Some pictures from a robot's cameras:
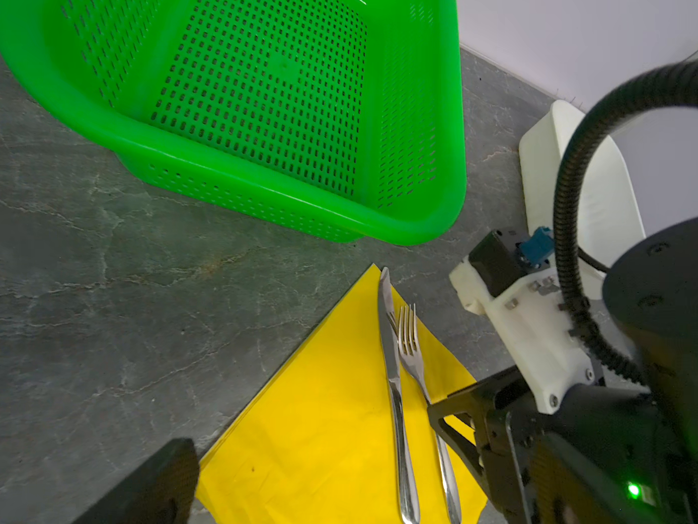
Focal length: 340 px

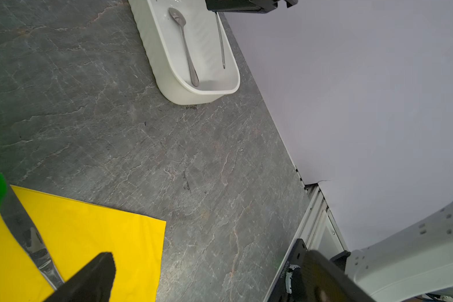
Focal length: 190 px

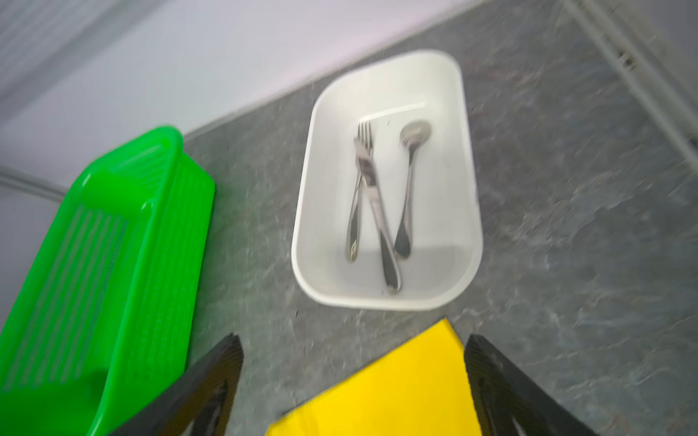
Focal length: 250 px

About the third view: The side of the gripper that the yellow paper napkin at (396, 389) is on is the right.
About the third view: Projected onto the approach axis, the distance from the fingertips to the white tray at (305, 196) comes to 17.1 cm.
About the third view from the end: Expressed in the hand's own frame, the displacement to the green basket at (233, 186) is 6.0 cm left, 4.3 cm up and 11.1 cm forward.
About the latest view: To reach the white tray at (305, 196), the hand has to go left.
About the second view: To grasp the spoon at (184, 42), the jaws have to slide left.
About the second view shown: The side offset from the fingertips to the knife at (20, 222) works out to 17.4 cm left.
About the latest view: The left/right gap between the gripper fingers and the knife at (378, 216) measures 3.1 cm right.
